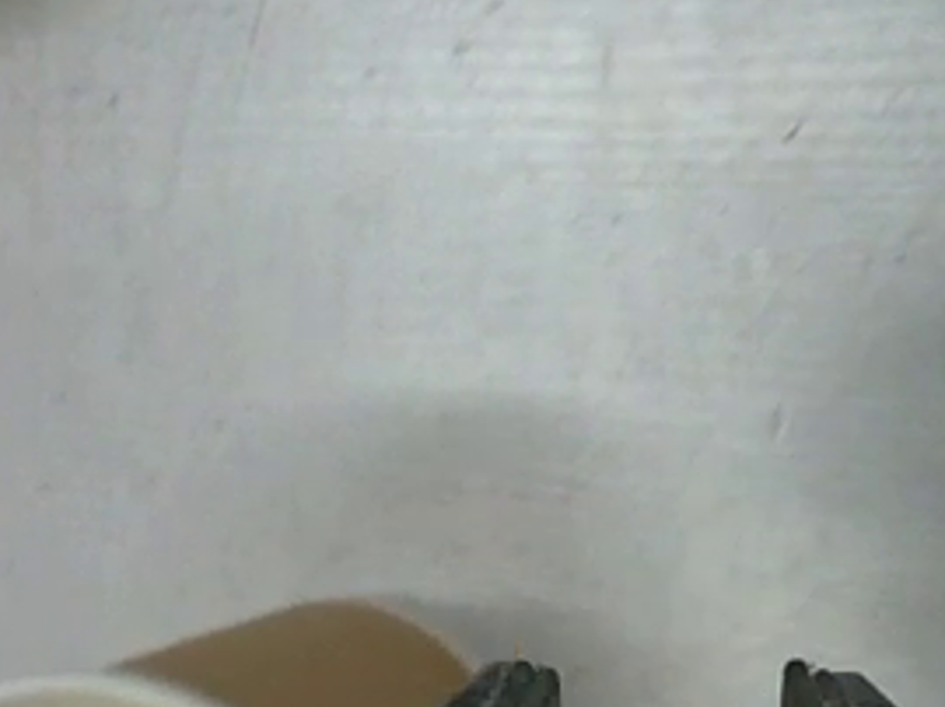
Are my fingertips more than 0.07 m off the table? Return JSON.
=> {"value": true}
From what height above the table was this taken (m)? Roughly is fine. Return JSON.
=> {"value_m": 0.25}
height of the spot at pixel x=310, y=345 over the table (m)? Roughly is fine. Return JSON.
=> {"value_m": 0.00}
